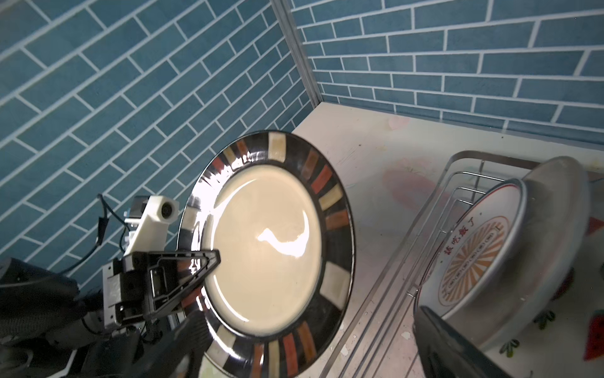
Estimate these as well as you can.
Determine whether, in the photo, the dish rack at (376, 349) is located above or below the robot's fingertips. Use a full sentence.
In the photo, the dish rack at (376, 349) is below the robot's fingertips.
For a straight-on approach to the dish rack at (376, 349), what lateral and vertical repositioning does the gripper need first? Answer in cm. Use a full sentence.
Getting the TCP in line with the dish rack takes 10.2 cm to the right and 23.5 cm down.
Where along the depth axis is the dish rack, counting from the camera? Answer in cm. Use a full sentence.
The scene depth at the dish rack is 30.8 cm.
